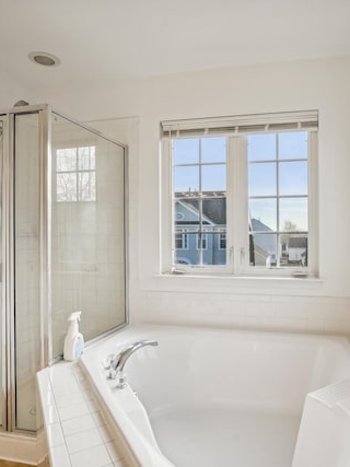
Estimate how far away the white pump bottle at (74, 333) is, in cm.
176.5
